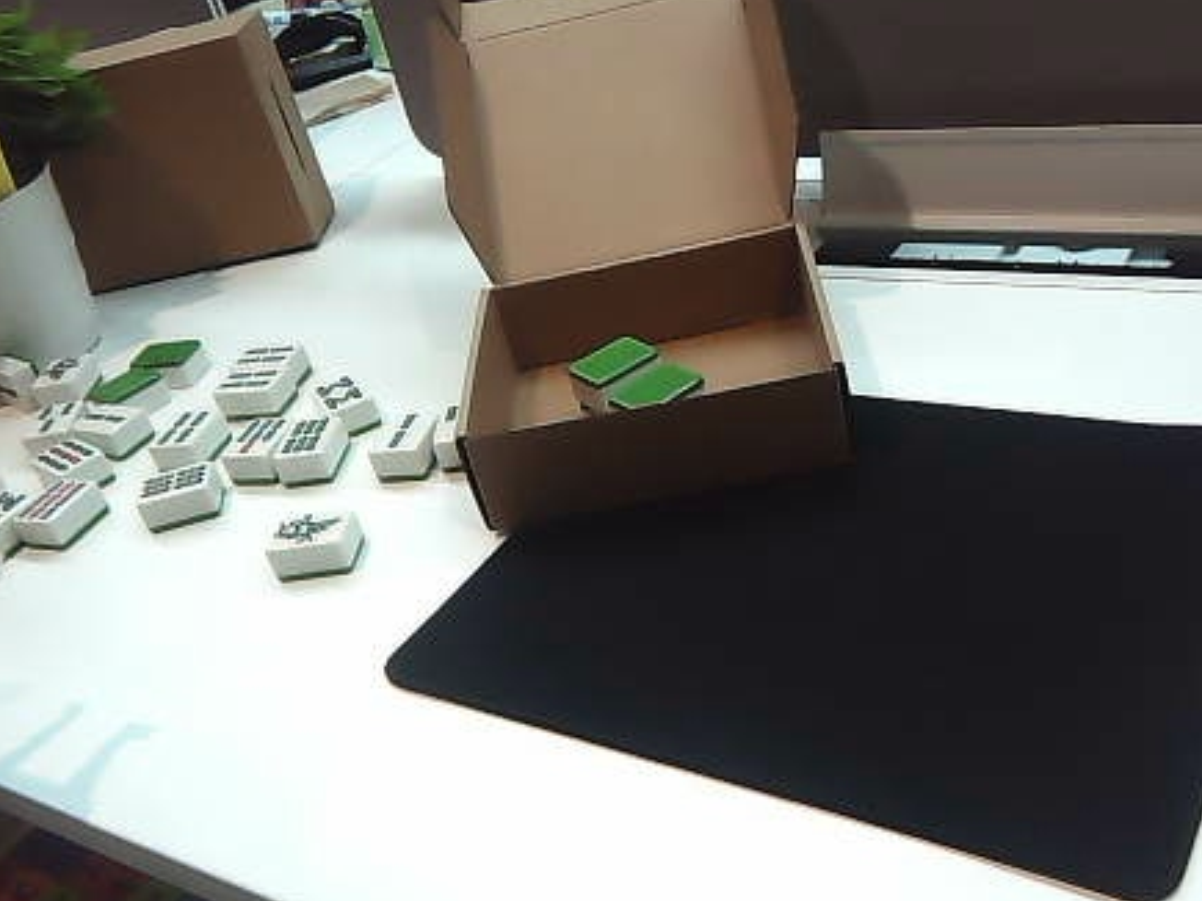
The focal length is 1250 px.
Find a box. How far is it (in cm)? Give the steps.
Location: (614, 100)
Edge pixels: (475, 249), (791, 212)
Apparent size = sqrt((791 - 475)^2 + (249 - 212)^2) = 318 px
Actual size: about 19.7 cm
Distance = focal length * actual size / apparent size = 1250 * 19.7 / 318 = 77.4 cm
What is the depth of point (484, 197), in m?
0.802
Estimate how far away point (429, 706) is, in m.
0.579
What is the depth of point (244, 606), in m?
0.673
